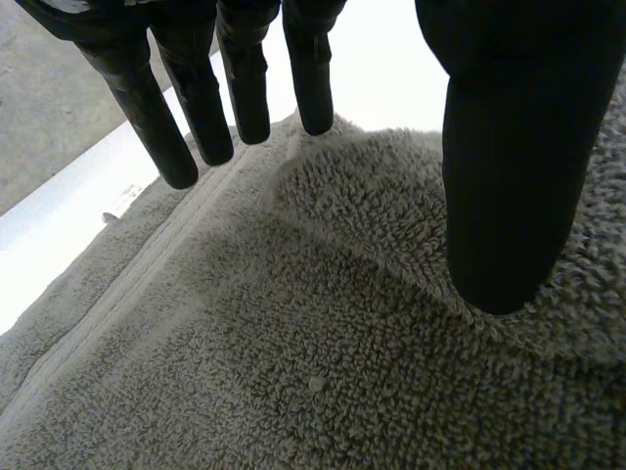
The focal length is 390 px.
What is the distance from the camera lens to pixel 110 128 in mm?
549

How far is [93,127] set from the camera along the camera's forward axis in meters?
0.538

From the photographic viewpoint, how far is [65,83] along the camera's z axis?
19.85 inches

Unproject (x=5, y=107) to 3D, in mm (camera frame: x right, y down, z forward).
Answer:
(-386, -164, 476)

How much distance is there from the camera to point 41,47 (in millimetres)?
479

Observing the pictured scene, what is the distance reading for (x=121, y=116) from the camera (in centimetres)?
55.3

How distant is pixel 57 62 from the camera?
493 mm

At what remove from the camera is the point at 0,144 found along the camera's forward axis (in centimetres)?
48.4

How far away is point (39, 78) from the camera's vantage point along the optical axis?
0.487m

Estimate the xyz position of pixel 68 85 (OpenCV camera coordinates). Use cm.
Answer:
(-32.7, -20.4, 50.8)

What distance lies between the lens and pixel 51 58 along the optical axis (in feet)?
1.602
